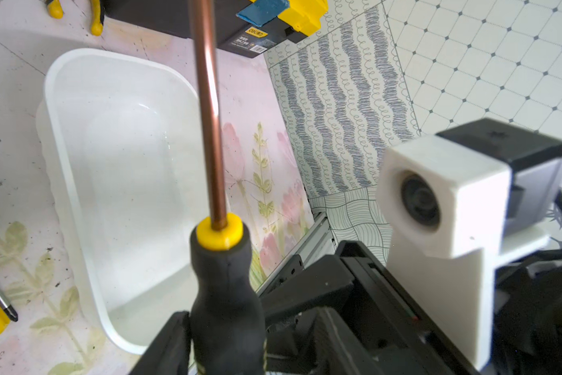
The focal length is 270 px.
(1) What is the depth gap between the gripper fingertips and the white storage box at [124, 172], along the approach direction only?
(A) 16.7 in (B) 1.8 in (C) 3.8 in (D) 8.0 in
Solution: D
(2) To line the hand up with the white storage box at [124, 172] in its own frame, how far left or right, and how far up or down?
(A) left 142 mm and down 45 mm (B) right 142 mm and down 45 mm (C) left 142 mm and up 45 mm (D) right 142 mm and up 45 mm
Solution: A
